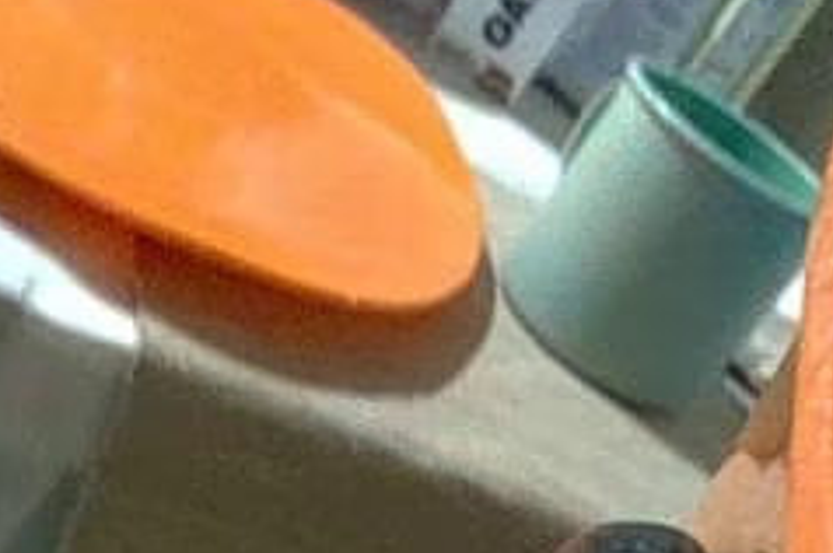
Tell me the width of the cup at column 663, row 246 in the real world. Answer: 7.6 cm
Find the depth of the cup at column 663, row 246. Answer: 42.2 cm
